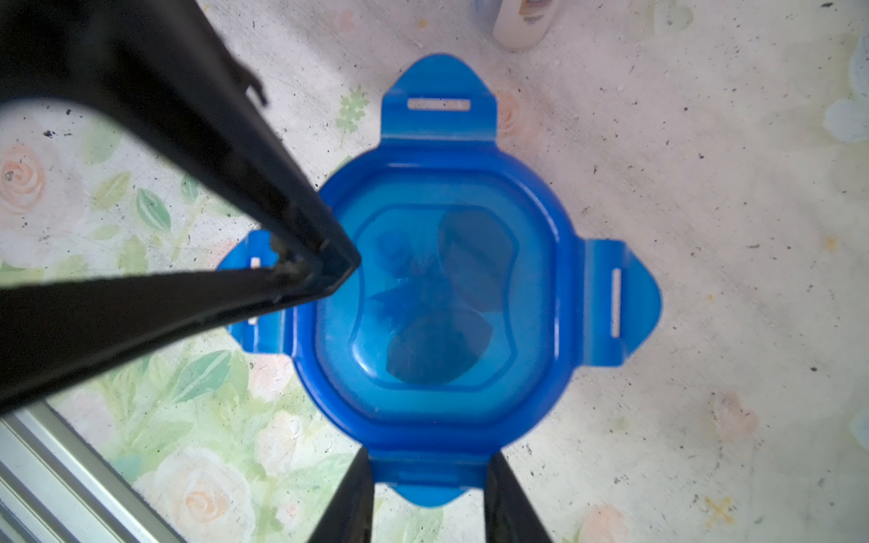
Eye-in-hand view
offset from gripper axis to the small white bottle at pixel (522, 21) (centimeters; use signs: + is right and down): (+7, -15)
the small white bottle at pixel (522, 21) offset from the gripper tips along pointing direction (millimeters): 220
